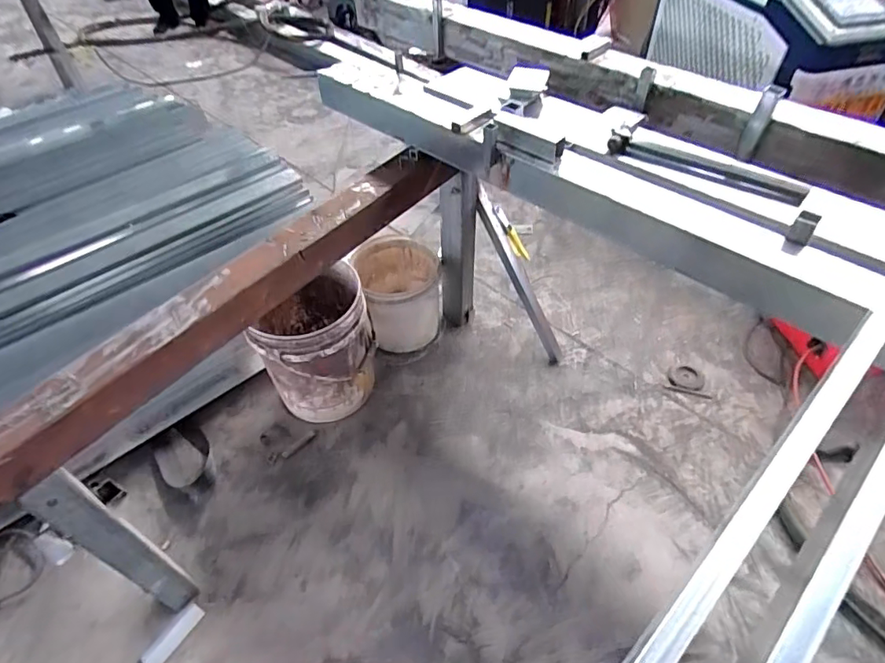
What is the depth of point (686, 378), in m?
1.495
